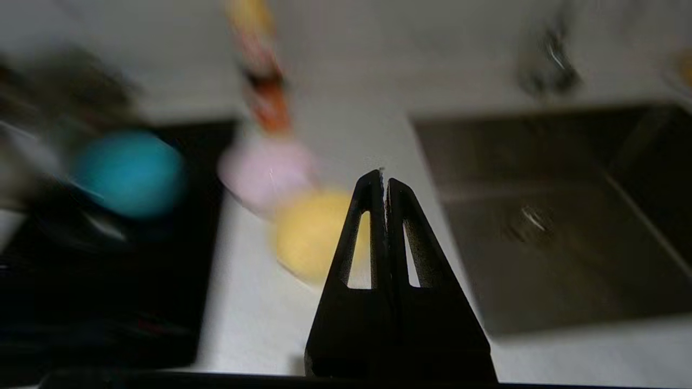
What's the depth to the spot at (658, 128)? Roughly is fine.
653 mm
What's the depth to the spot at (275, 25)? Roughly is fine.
621 mm
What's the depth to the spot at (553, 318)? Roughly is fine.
377 mm
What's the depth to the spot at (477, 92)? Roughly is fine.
681 mm
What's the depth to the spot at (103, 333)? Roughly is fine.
371 mm
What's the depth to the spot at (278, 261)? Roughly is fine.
432 mm
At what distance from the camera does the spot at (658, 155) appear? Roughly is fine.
649 mm
